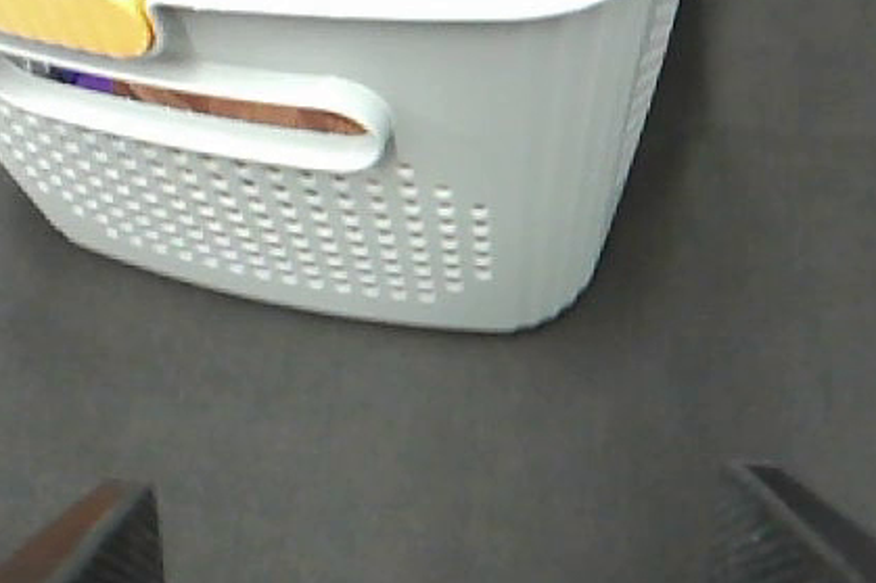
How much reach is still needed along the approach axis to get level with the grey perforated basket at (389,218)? 20.2 cm or so.
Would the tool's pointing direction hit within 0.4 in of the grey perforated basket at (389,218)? No.
